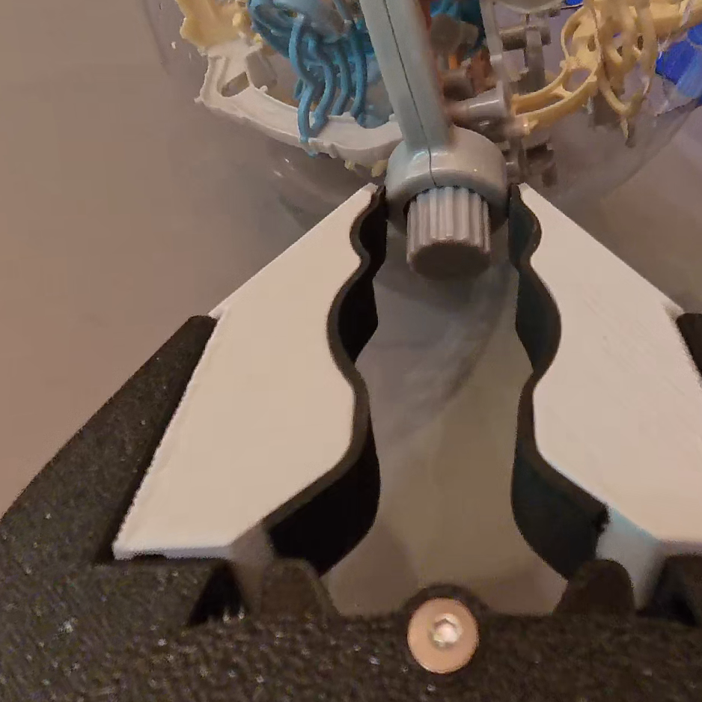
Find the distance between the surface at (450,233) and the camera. About 120 millimetres from the camera.
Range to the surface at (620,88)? 134 millimetres, roughly.
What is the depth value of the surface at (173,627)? Approximately 65 millimetres.
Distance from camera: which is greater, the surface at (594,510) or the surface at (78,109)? The surface at (78,109) sits farther back.
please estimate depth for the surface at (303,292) Looks like 100 millimetres.
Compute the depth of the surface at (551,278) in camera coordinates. Around 97 millimetres.
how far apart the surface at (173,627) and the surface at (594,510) Straight line: 43 millimetres.
